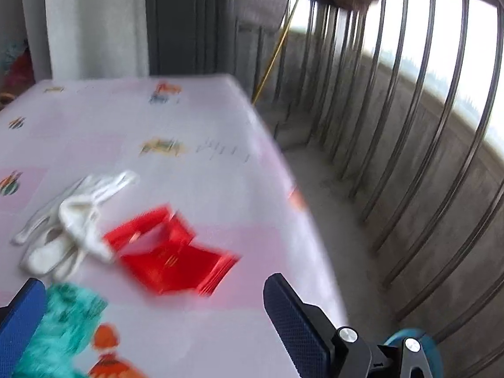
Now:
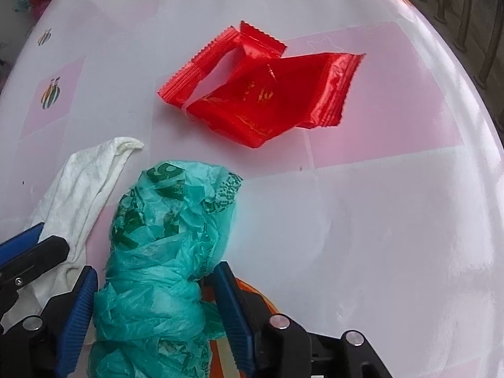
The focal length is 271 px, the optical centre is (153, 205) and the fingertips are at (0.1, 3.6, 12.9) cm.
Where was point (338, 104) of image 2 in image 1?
[213, 285]
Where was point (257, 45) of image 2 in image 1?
[178, 229]
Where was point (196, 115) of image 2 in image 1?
[125, 261]
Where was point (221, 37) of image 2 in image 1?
[156, 210]
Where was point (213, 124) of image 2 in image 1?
[135, 271]
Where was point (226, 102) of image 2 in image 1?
[146, 260]
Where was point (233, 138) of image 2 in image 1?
[145, 283]
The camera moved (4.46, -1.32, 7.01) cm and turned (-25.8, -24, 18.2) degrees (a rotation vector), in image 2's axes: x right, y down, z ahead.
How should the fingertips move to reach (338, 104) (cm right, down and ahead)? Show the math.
Match in image 1: (213, 285)
Lens distortion: too large to triangulate
Estimated depth ≈ 8.8 cm
Right of the camera ≈ 7.8 cm
Down from the camera ≈ -4.2 cm
Offset = (right, down, depth) - fingertips = (7.8, -4.2, 8.8) - (0.1, 3.6, 12.9) = (7.7, -7.8, -4.1) cm
Is that point where the fingertips would close? no
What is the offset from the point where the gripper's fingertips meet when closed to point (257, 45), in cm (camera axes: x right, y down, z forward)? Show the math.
Match in image 1: (178, 229)
Lens distortion: too large to triangulate
Estimated depth ≈ 11.4 cm
Right of the camera ≈ 5.4 cm
Down from the camera ≈ -8.2 cm
Offset = (right, down, depth) - fingertips = (5.4, -8.2, 11.4) - (0.1, 3.6, 12.9) = (5.3, -11.8, -1.5) cm
Is that point where the fingertips would close? no
